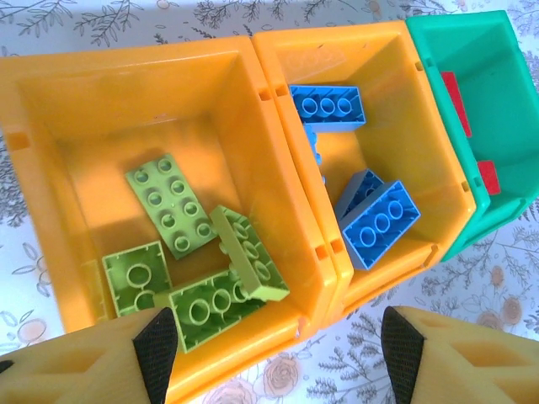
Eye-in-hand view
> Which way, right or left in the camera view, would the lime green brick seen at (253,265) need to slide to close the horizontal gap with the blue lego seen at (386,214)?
right
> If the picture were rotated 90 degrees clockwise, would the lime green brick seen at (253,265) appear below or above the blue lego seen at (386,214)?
above
